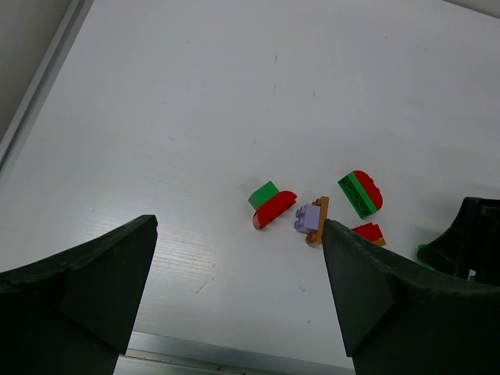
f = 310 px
The width across the red lego at (283, 199) works out to 0.024 meters.
In real life, the red lego at (283, 199) is about 0.064 meters long.
In this image, the depth of the green lego at (264, 193) is roughly 0.391 meters.
The distance between the lens and the red lego at (283, 199) is 0.392 meters.
